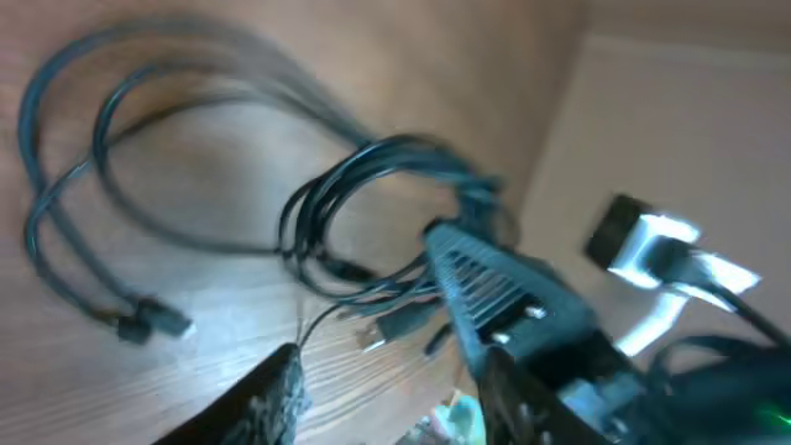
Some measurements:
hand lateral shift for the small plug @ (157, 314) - Left by 126 millimeters
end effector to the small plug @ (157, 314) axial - 97 millimeters
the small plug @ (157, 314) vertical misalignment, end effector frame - Down by 64 millimeters
